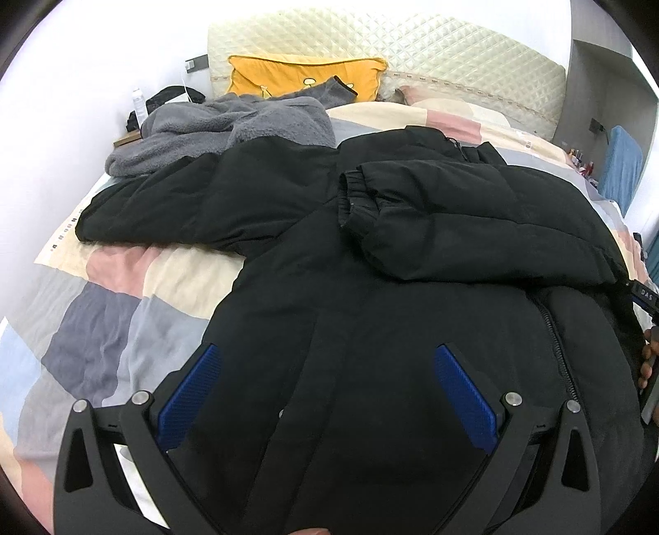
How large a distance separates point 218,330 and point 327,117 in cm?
48.8

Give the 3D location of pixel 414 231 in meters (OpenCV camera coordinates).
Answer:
(0.076, -0.035, 0.211)

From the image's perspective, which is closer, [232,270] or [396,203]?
[396,203]

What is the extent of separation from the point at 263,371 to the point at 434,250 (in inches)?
6.38

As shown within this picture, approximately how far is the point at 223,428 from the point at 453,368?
129 millimetres

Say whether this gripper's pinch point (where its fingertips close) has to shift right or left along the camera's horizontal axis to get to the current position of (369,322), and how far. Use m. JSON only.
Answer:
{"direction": "right", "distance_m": 0.031}

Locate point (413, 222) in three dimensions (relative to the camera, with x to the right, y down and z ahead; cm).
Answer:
(7.7, -4.4, 21.4)

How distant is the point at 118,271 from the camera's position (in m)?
0.250

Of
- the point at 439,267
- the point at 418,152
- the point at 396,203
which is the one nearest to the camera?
the point at 439,267

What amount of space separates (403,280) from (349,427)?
124 mm

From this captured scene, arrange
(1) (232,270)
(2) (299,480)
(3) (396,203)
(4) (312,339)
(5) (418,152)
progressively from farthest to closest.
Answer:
(5) (418,152) > (1) (232,270) > (3) (396,203) > (4) (312,339) > (2) (299,480)

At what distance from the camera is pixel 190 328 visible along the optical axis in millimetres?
209

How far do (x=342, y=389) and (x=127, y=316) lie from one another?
234mm

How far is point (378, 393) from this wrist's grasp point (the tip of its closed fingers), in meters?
0.046

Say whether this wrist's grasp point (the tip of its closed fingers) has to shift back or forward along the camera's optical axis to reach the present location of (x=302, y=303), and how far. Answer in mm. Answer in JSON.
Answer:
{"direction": "forward", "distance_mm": 65}

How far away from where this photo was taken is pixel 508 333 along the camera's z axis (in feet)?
0.472

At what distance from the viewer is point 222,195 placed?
275mm

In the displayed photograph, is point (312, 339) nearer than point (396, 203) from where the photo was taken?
Yes

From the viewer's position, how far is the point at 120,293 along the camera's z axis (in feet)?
0.751

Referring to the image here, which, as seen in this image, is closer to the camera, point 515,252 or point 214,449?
point 214,449

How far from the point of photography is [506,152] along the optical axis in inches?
20.26

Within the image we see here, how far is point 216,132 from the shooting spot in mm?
466

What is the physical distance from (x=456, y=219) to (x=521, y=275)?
8.1 cm

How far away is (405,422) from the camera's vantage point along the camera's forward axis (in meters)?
0.114

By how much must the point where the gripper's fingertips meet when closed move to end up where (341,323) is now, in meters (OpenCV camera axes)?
(0.011, 0.002, 0.049)

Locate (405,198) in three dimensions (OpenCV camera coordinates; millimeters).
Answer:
(74, -70, 227)

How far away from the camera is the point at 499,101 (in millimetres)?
746
